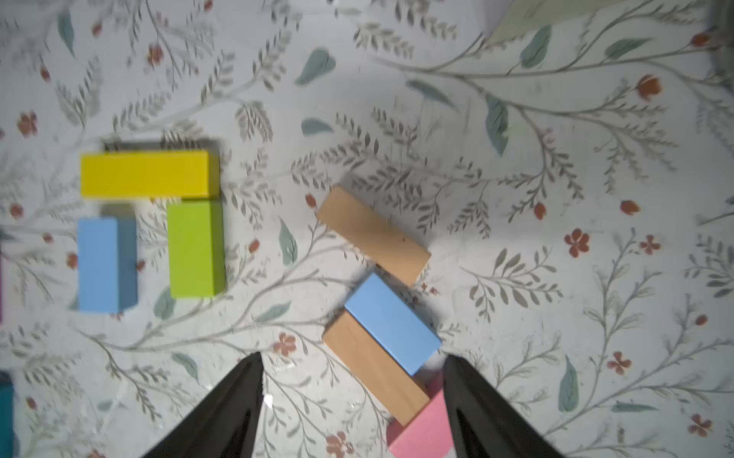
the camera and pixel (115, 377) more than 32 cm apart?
no
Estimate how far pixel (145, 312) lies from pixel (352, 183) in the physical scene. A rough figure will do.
17 cm
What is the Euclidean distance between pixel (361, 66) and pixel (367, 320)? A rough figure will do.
16 cm
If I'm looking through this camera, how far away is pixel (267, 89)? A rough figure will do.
18 cm
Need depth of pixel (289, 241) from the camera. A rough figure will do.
18 cm
